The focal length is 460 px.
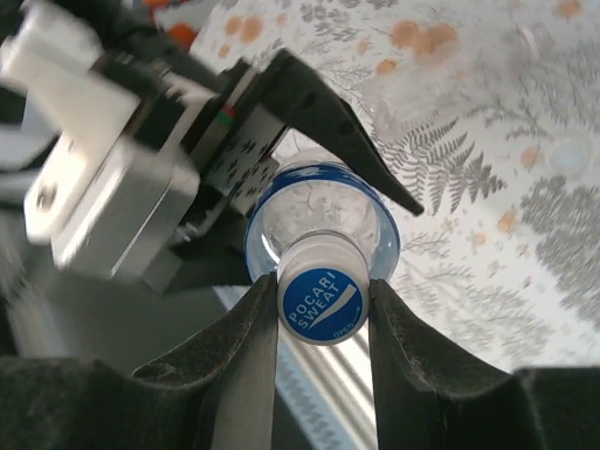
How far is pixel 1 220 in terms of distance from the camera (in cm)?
106.6

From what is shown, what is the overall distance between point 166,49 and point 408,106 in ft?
0.995

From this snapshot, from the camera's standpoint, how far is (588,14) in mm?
366

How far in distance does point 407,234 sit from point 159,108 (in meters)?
0.350

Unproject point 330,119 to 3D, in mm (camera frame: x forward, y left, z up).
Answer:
(193, -13, 44)

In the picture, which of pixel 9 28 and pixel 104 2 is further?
pixel 104 2

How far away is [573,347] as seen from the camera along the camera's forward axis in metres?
0.340

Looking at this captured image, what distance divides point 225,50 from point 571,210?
505 mm

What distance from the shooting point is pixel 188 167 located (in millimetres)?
140

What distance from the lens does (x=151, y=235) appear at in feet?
0.448

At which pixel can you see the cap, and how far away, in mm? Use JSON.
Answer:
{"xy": [322, 296], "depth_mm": 137}

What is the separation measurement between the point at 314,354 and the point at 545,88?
341mm

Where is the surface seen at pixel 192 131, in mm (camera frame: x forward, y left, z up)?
(179, 41, 36)

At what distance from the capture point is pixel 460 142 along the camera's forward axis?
1.383 feet

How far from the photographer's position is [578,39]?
36.9 cm

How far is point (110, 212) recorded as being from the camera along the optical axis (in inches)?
4.98

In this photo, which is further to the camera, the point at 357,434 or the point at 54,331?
the point at 54,331

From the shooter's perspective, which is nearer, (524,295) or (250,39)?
(524,295)
